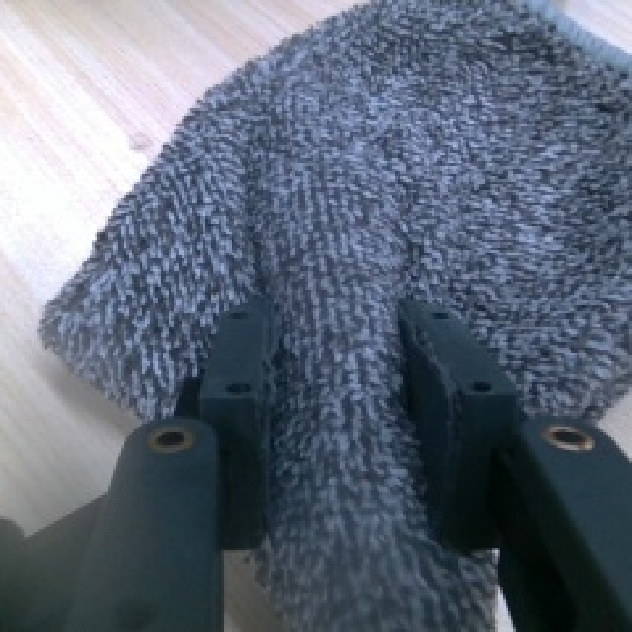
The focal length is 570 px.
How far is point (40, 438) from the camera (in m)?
0.110
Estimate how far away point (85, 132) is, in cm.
14.6
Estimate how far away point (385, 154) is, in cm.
13.2
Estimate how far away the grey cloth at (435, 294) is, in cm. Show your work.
Physical span ≈ 10.4 cm
Edges: (190, 112), (598, 415)
Span in the image = sqrt((598 - 190)^2 + (415 - 112)^2) = 508 px
Distance from the camera = focal length * physical span / span in the image = 570 * 10.4 / 508 = 11.7 cm
